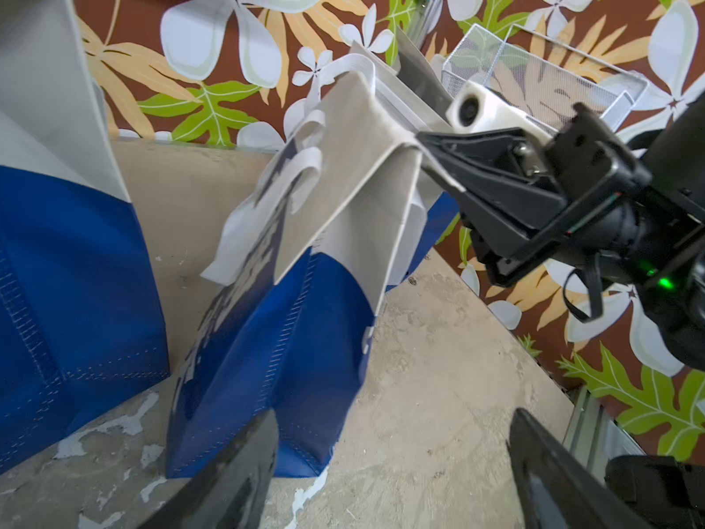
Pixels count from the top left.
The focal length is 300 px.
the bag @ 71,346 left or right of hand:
left
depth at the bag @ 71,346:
0.186 m
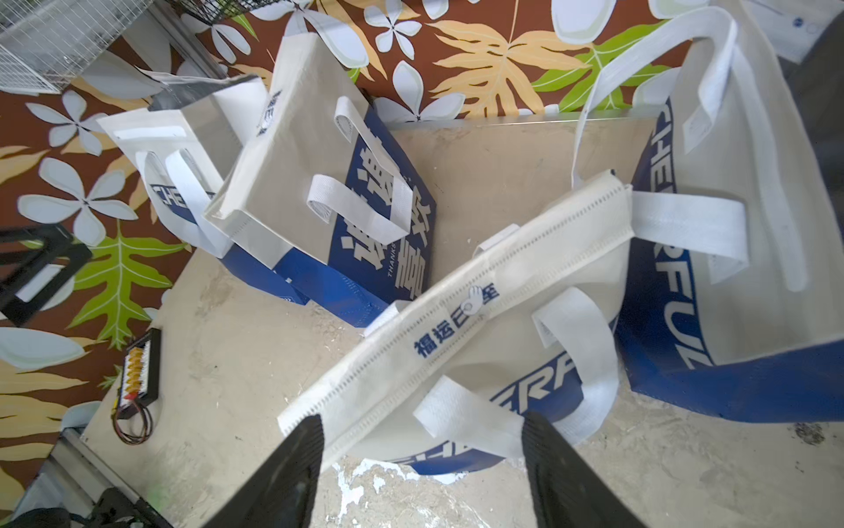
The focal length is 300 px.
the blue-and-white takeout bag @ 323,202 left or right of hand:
left
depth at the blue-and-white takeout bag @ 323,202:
0.246 m
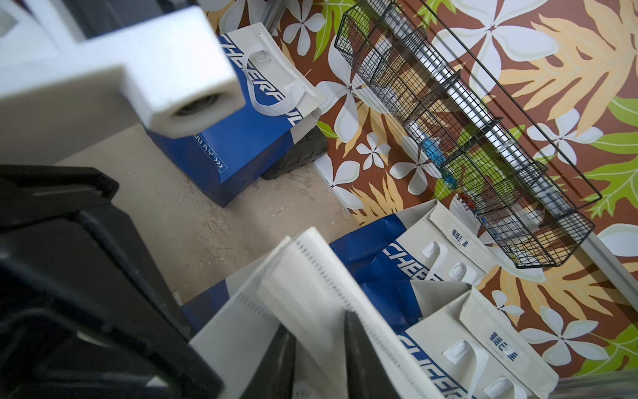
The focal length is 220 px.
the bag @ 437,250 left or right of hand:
right
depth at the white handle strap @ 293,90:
0.387 m
